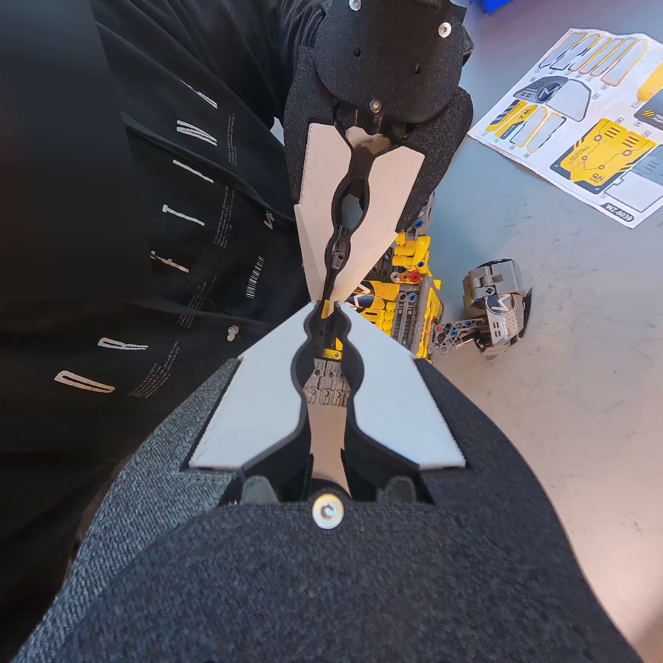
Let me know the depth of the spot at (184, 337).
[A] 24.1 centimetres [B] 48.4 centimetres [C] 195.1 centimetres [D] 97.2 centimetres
[A] 24.1 centimetres
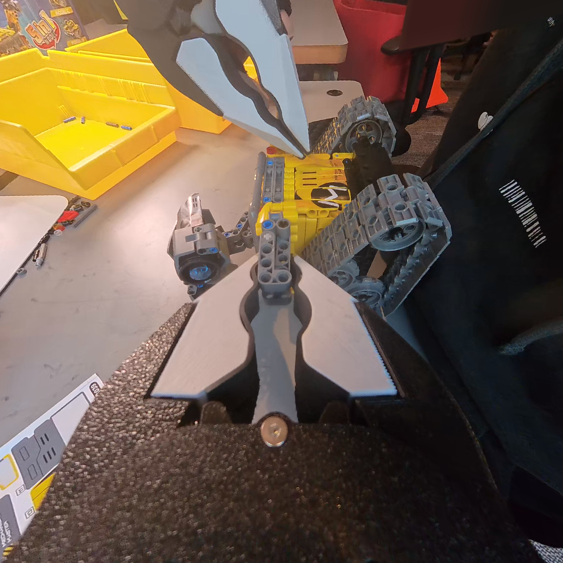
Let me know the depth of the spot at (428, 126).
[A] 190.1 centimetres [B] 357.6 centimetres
[A] 190.1 centimetres
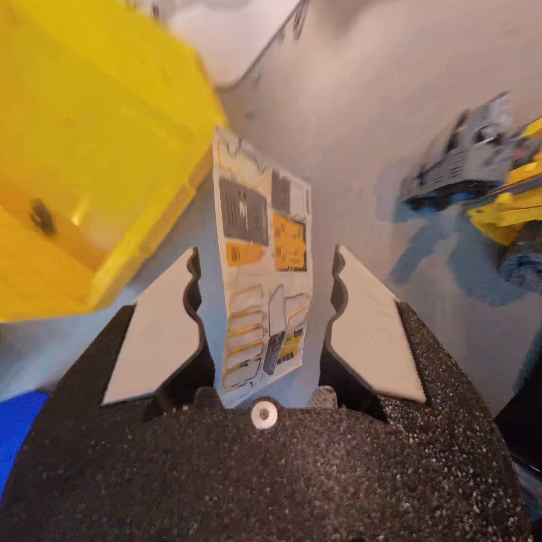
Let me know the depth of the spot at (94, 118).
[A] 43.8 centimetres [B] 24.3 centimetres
[B] 24.3 centimetres
